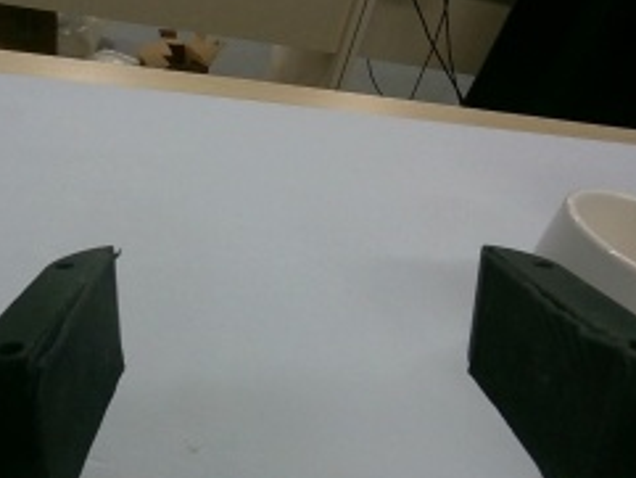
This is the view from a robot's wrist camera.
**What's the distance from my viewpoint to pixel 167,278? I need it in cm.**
22.2 centimetres.

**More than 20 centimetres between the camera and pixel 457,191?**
Yes.

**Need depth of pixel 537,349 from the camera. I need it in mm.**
87 millimetres.

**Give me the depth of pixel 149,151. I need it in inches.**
11.6 inches.

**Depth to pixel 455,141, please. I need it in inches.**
16.5 inches.

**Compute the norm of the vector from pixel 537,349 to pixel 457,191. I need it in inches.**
10.9 inches.

